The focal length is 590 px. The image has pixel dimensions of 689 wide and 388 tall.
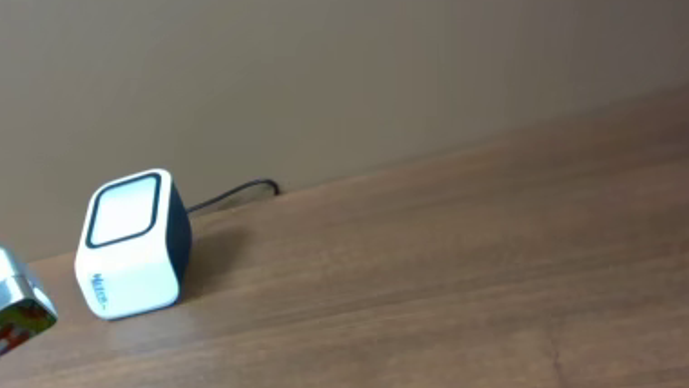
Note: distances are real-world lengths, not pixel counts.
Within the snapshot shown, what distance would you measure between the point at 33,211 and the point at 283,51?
0.35m

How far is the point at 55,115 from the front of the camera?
1.958 feet

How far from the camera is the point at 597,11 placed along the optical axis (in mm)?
575

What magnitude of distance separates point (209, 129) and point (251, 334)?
0.853 feet

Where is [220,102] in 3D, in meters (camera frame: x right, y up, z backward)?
(-0.129, 0.095, -0.599)

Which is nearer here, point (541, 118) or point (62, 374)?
point (62, 374)

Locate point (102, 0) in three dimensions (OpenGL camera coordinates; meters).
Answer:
(-0.235, 0.189, -0.548)

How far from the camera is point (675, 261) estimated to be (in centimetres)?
38.8

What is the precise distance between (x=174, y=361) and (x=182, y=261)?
0.12m

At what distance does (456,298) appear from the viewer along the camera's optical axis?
0.41m

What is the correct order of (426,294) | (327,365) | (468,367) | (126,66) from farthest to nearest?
(126,66)
(426,294)
(327,365)
(468,367)

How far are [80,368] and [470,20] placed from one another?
46.4cm

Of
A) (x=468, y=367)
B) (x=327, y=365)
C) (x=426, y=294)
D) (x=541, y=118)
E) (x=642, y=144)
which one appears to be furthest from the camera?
(x=541, y=118)

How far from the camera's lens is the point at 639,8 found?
57.6cm

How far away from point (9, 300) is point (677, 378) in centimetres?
30.8

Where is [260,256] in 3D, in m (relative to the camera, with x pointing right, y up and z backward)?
(-0.078, -0.057, -0.531)

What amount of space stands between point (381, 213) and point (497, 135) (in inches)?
6.40

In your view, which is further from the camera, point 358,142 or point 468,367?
point 358,142

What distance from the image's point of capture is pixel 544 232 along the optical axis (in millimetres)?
452

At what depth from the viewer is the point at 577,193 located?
48.8cm

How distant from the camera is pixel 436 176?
577 millimetres

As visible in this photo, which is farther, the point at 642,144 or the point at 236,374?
the point at 642,144

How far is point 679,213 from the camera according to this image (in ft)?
1.41
